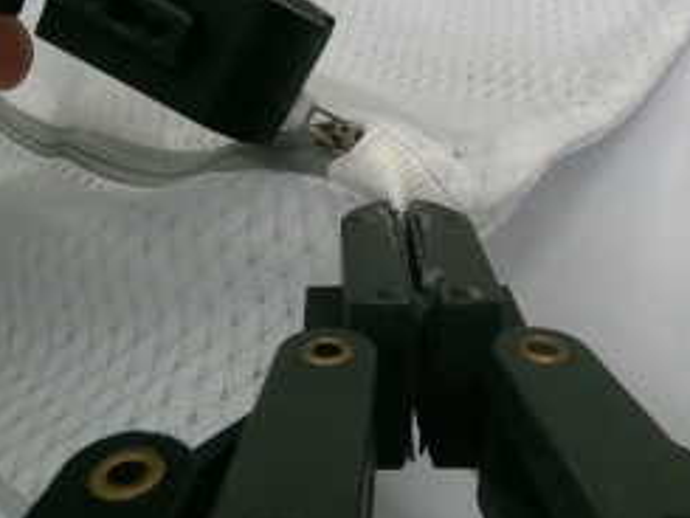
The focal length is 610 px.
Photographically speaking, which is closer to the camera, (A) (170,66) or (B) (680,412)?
(A) (170,66)

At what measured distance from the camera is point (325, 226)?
0.452 ft

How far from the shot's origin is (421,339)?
0.08 m

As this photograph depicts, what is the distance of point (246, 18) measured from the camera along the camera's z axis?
0.10 metres

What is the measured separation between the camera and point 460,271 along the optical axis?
0.09 m

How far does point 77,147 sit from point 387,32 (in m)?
0.12

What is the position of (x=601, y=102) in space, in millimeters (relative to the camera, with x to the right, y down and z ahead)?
(79, -48, 183)

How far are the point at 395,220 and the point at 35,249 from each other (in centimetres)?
13.2

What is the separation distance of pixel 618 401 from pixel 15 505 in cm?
13.8

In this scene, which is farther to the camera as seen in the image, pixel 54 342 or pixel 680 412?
pixel 54 342

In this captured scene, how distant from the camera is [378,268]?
0.09 meters

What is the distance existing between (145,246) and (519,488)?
0.13 meters

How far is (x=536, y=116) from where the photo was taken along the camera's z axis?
0.613 feet

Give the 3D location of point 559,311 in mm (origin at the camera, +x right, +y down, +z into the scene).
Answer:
(52, 13, 149)

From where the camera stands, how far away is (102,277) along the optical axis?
0.574 feet

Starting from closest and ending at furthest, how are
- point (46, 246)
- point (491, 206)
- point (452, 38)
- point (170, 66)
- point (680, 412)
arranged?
1. point (170, 66)
2. point (680, 412)
3. point (491, 206)
4. point (46, 246)
5. point (452, 38)

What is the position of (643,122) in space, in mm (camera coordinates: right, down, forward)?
(92, -42, 183)

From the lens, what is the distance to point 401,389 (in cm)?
8.1

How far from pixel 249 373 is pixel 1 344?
8.3 cm

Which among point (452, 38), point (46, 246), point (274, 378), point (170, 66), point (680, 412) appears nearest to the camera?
point (274, 378)

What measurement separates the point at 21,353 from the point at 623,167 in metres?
0.18

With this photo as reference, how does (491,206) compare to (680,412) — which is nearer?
(680,412)

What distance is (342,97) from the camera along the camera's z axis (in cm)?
21.5
